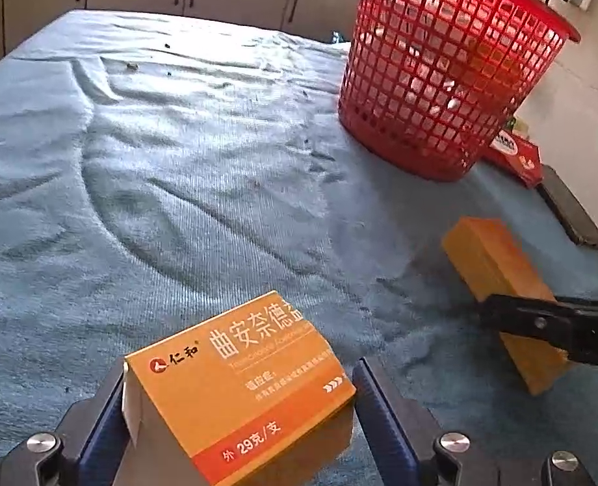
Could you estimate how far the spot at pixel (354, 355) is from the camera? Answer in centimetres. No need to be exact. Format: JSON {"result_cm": 18}
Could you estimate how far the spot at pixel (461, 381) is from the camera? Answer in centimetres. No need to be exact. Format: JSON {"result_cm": 18}
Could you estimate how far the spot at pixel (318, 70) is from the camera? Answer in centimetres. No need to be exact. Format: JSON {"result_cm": 47}
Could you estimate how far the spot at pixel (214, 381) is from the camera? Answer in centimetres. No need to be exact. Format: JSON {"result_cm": 9}
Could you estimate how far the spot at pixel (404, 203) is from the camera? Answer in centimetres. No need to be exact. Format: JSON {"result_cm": 29}
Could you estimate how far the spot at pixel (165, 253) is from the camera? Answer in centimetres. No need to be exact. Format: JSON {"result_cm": 19}
